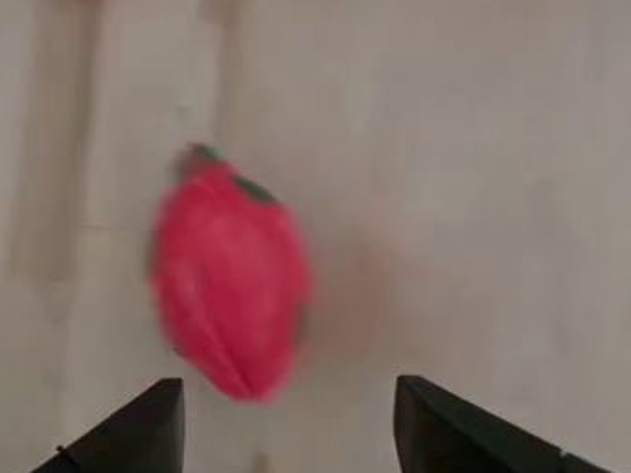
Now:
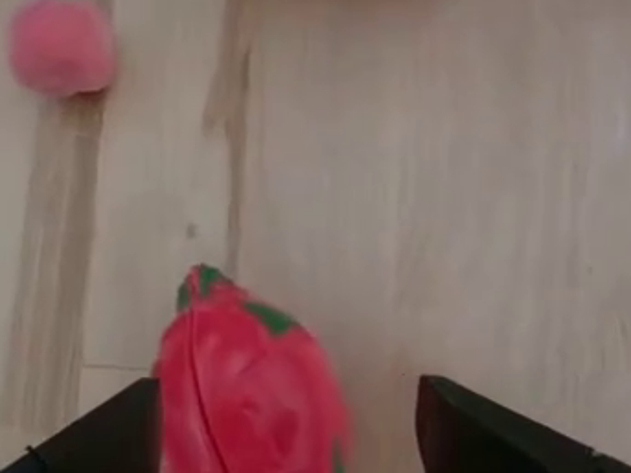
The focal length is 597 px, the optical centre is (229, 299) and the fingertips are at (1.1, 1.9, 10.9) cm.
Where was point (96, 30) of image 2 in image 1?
out of view
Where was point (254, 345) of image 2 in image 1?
[242, 220]
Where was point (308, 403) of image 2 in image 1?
[280, 267]
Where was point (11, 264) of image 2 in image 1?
[17, 131]
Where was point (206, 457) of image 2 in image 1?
[197, 308]
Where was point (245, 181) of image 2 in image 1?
[235, 66]
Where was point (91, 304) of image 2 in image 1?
[92, 173]
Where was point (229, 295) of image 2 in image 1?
[223, 174]
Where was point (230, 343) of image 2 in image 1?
[221, 214]
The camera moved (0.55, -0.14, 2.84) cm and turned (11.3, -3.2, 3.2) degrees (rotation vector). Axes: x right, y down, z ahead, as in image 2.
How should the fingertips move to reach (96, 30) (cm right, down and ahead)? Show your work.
In image 1: out of view, so can't triangulate
Estimated depth ≈ 18.2 cm
Right of the camera = (x − centre x) × depth / focal length = (96 − 229) × 18.2 / 597 = -4.1 cm
Down from the camera = (y − centre y) × depth / focal length = (30 − 299) × 18.2 / 597 = -8.2 cm
From the fingertips = (right, down, depth) − fingertips = (-4.1, -8.2, 18.2) − (1.1, 1.9, 10.9) = (-5.2, -10.1, 7.3) cm
Between the fingers? no
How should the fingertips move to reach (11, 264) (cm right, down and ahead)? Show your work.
In image 1: (17, 131)
Lens distortion: small
Corrected for the turn = (17, 131) rotated by (-11.3, 3.2, -3.2) degrees = (55, 265)
Parallax in x = 55 − 11 = 44 px
Pixels from centre = 55 − 229 = -174 px
Depth = (focal length × move right − pixels from centre × move ahead) / parallax = (597 × 0.55 − (-174) × 2.84) / 44 = (328.35 − (-494.16)) / 44 = 822.51 / 44 = 18.7 cm
Right of the camera = (x − centre x) × depth / focal length = (11 − 229) × 18.7 / 597 = -6.8 cm
Down from the camera = (y − centre y) × depth / focal length = (264 − 299) × 18.7 / 597 = -1.1 cm
From the fingertips = (right, down, depth) − fingertips = (-6.8, -1.1, 18.7) − (1.1, 1.9, 10.9) = (-7.9, -3.0, 7.8) cm
Between the fingers? no
